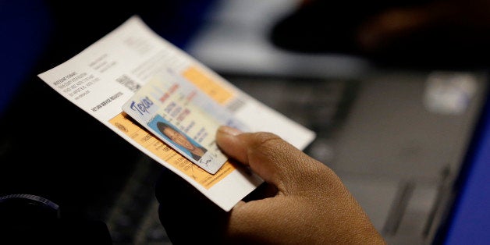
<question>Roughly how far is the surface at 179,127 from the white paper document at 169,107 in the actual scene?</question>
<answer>1.2 cm.</answer>
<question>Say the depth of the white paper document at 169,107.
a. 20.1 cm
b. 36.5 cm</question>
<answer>b. 36.5 cm</answer>
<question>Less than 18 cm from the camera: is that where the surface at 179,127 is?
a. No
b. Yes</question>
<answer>a. No</answer>
